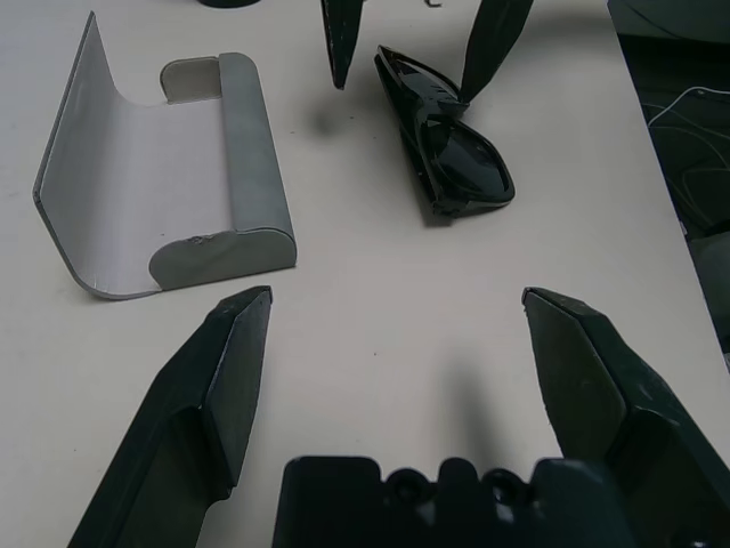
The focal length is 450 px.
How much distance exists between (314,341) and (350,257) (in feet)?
0.143

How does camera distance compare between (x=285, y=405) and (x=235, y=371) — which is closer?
(x=235, y=371)

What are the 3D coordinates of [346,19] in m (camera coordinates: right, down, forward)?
(-0.009, -0.108, 0.188)

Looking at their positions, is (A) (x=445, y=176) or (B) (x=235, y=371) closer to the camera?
(B) (x=235, y=371)

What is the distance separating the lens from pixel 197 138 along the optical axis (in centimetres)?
24.6

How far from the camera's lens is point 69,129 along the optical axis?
0.576 feet

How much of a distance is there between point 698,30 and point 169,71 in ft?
8.220

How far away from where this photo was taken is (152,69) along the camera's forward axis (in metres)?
0.298

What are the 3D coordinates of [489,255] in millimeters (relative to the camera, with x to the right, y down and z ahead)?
(53, -9, 193)

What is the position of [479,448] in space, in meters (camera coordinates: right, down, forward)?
(0.036, 0.055, 0.141)

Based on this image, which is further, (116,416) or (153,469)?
(116,416)

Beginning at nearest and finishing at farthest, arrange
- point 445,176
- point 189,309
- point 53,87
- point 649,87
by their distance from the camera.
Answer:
point 189,309 → point 445,176 → point 53,87 → point 649,87

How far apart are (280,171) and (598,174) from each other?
16.0 cm

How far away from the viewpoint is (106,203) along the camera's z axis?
0.204 meters

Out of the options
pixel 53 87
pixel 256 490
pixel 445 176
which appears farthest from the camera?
pixel 53 87

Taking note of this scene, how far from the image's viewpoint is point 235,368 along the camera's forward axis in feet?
0.308

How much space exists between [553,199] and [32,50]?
1.196ft

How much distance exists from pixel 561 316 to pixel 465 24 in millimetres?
320

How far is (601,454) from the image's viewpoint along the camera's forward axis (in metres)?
0.081

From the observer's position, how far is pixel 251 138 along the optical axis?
208 mm

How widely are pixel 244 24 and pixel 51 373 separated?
298mm

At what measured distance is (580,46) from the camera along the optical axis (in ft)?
1.049

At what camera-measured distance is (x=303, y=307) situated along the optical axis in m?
0.176
